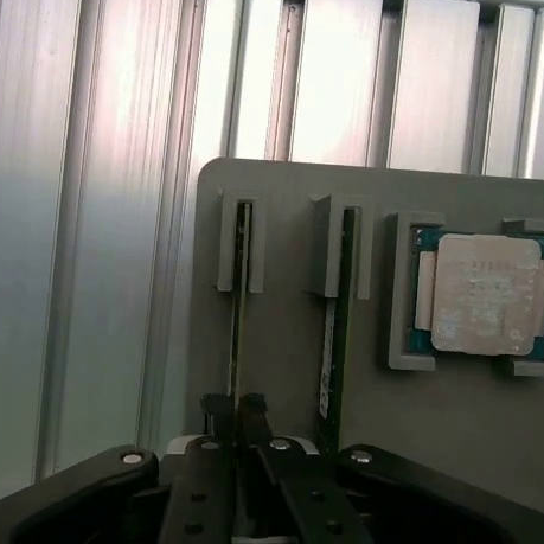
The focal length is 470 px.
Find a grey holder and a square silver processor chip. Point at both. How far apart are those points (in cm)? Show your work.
Grey holder: pixel (282, 332), depth ≈ 17.7 cm
Square silver processor chip: pixel (490, 296), depth ≈ 16.7 cm
Offset across the image ≈ 7.5 cm
Depth offset = 17.7 − 16.7 = 1.0 cm
Distance = √(offset across the image² + depth offset²) = √(7.5² + 1.0²) = 7.6 cm
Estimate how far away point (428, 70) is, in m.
0.19
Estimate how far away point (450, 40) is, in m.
0.19
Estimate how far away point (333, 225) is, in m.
0.16
